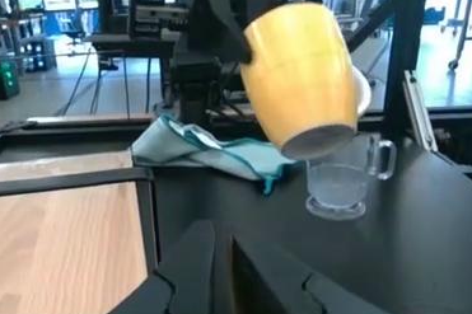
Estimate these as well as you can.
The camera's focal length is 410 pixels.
The mug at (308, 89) sits, compared with the handle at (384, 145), to the left in the photo.
In image terms, the vertical direction the mug must move to reach the handle is down.
toward the handle, the camera-relative depth direction for the mug: farther
